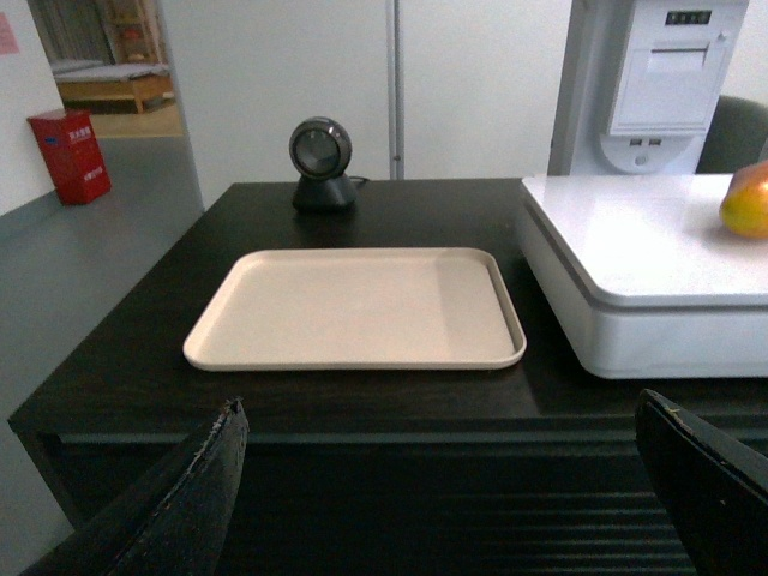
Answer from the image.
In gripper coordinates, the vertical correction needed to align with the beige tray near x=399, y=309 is 19 centimetres down.
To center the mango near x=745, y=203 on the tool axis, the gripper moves 27 centimetres right and 6 centimetres down.
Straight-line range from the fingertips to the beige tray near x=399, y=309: 39 centimetres.
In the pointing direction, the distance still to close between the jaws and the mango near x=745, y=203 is 30 centimetres.
